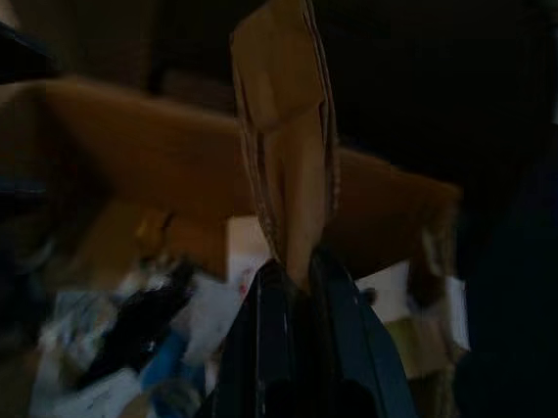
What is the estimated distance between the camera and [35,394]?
1.182 feet

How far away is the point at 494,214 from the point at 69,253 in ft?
1.443

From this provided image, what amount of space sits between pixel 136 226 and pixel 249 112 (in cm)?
40.6

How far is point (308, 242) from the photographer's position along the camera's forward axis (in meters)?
0.100

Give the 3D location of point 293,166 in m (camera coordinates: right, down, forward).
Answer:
(0.004, -0.011, 0.107)

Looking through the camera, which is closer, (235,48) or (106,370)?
(235,48)

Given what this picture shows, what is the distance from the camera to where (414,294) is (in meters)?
0.287

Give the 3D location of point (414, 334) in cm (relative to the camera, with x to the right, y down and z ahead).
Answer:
(8.9, 8.2, 26.6)

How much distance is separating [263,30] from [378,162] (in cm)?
24.4

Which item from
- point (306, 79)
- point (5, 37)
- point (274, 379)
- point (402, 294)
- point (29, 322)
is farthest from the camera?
point (29, 322)

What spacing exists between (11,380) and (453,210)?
42.3 cm

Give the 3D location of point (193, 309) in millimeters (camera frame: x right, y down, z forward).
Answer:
(-75, 88, 349)

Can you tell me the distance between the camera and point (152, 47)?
440 millimetres

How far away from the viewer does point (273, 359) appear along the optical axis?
2.75 inches

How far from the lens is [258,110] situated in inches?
4.58

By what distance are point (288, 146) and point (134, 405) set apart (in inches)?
11.36

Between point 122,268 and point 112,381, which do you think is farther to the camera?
point 122,268

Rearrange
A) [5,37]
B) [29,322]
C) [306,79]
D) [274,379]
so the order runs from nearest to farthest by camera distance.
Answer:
[274,379] < [306,79] < [5,37] < [29,322]

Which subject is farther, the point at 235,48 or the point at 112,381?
the point at 112,381

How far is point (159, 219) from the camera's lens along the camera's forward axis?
49.4cm

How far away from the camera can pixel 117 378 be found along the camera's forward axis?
0.322m

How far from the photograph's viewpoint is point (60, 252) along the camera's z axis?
1.502ft

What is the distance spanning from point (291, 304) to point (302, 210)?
24 mm
